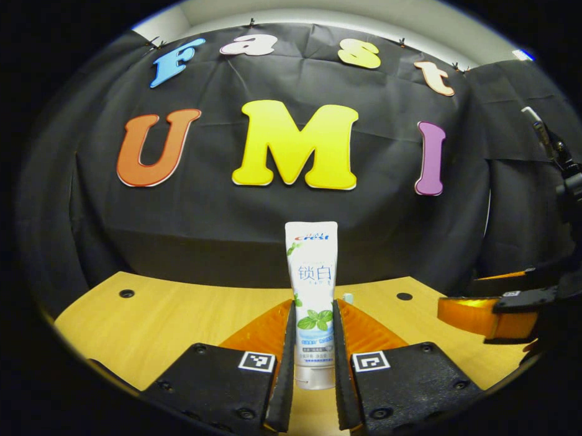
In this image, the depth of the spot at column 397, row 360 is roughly 5.2 cm.
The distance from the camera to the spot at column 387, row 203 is 56.2 cm.
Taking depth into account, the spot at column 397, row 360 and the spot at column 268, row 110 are 63.1 cm apart.
